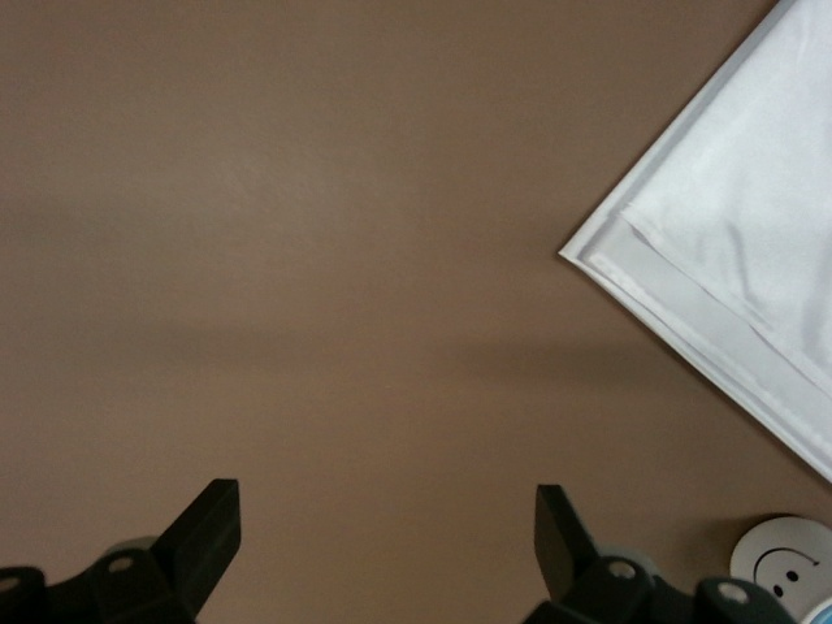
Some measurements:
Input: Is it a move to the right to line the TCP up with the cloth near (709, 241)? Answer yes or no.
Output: yes
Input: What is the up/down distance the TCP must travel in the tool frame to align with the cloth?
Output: 101 millimetres up
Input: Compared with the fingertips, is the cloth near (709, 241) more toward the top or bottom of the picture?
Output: top
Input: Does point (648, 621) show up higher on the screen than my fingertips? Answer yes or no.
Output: no
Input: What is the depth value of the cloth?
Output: 382 millimetres
